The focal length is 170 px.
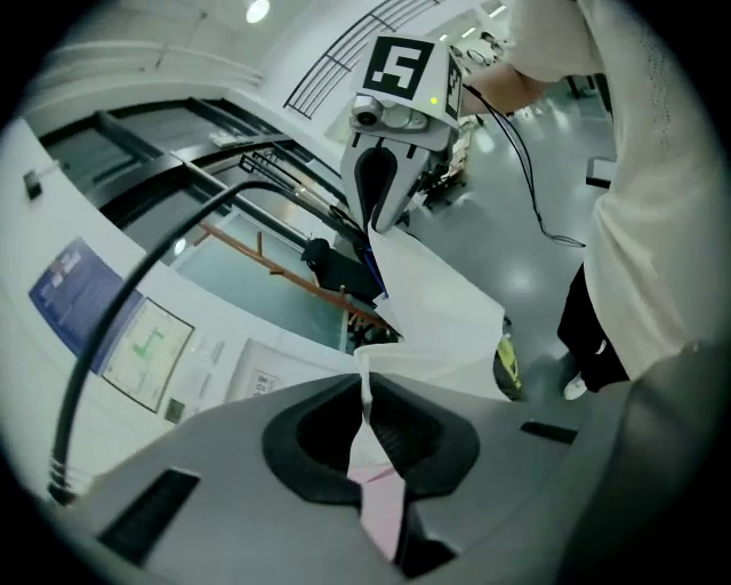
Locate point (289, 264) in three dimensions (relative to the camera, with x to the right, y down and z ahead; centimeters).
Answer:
(-61.1, -20.3, 135.4)

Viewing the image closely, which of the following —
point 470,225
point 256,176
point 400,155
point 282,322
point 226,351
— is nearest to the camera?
point 400,155

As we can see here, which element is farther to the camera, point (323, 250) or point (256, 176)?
point (256, 176)

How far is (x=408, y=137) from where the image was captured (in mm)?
130

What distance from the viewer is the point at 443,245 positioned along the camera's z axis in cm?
229.1

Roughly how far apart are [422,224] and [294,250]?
217.5 centimetres

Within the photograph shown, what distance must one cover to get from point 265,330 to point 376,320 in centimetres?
50.9

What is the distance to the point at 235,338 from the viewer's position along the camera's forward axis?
1.681 ft

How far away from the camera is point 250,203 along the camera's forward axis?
119.5 cm

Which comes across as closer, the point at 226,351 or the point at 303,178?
the point at 226,351

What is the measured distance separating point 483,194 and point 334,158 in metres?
3.006

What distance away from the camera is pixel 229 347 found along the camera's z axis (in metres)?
0.480

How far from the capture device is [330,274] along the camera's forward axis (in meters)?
1.237

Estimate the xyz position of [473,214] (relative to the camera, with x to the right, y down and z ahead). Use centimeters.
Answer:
(151.5, -104.0, 206.5)

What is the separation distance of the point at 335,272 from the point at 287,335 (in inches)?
27.51

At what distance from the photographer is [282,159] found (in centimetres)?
225.8

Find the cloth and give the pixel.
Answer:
(446, 321)

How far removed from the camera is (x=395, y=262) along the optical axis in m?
0.185
